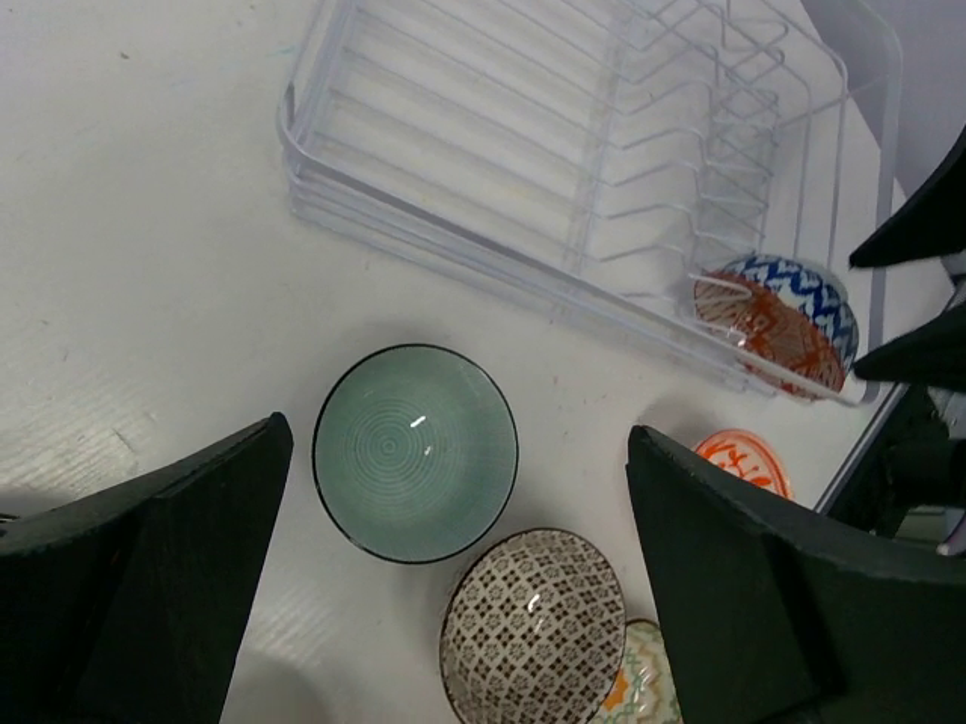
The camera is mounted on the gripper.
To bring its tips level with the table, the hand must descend twenty-one centimetres.
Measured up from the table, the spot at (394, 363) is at five centimetres.
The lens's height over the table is thirty-five centimetres.
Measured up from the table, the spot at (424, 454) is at two centimetres.
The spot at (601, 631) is six centimetres above the table.
